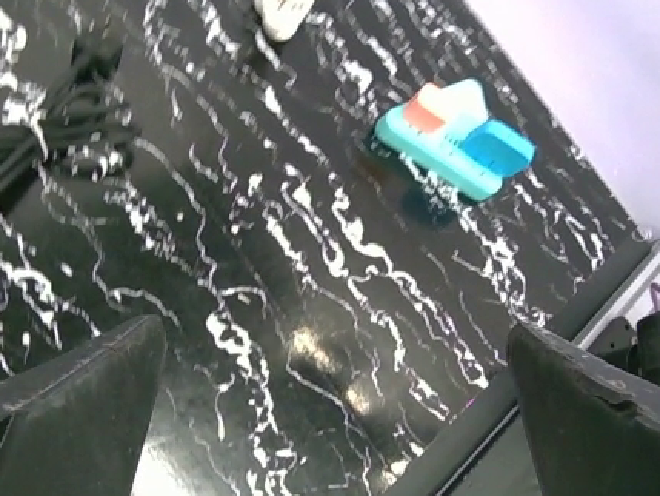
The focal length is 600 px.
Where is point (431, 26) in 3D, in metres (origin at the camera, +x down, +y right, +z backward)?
(-0.287, 0.132, -0.779)

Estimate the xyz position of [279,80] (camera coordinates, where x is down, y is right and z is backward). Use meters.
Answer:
(-0.174, -0.053, -0.628)

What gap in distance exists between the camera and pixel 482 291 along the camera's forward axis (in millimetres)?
631

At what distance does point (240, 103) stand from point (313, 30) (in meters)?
0.152

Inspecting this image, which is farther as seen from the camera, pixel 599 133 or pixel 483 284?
pixel 599 133

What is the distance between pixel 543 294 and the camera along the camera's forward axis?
0.670 metres

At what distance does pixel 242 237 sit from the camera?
535 millimetres

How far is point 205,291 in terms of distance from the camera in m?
0.500

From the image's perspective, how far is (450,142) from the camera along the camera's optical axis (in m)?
0.649

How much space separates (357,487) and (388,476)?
3.1cm

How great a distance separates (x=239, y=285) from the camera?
0.515 meters

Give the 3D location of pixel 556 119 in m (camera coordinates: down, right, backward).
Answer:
(-0.176, 0.311, -0.817)

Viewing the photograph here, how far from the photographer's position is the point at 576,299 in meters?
0.690

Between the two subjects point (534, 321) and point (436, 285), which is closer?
point (436, 285)

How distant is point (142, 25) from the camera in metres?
0.582

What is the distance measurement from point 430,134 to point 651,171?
36.2 cm

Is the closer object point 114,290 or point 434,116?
point 114,290

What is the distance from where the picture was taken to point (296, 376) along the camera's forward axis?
1.652ft

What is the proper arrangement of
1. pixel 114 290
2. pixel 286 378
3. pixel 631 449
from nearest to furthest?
pixel 631 449 < pixel 114 290 < pixel 286 378

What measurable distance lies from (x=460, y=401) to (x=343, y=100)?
338 millimetres

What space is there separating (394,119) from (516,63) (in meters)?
0.297

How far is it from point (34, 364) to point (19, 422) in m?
0.382

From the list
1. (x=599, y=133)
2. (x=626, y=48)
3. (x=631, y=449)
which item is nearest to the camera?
(x=631, y=449)
